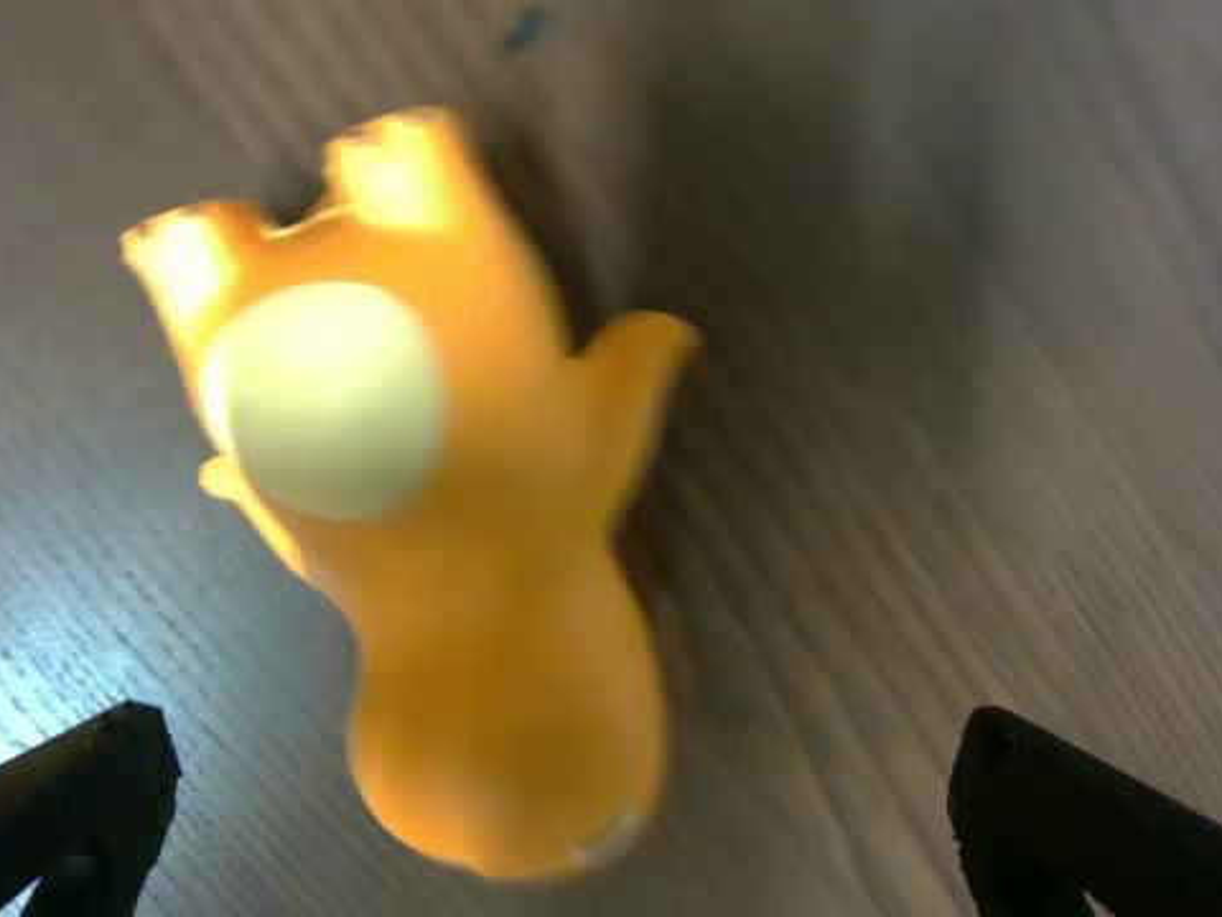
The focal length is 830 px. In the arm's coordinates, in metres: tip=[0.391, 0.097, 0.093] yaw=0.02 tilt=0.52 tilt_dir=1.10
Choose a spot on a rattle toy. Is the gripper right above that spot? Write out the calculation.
Rattle toy: pixel (434, 444)
Going straight down, the gripper lands at: (468, 652)
Error right in the picture ≈ -0.007 m
Error up in the picture ≈ 0.036 m
Picture right, in the arm's axes = (cos(yaw), sin(yaw)) = (cos(0.02), sin(0.02)) = (1.000, 0.020)
Picture up, in the arm's axes = (-sin(yaw), cos(yaw)) = (-0.020, 1.000)
Move = error right × picture right + error up × picture up = -0.007 × (1.000, 0.020) + 0.036 × (-0.020, 1.000) = (-0.008, 0.036) m
Target = tip + move = (0.391, 0.097) + (-0.008, 0.036) = (0.383, 0.133) m
Length of the move = √((-0.008)² + 0.036²) = 0.037 m
Lined up (within 0.02 m)? 0.037 ≥ 0.02, so no
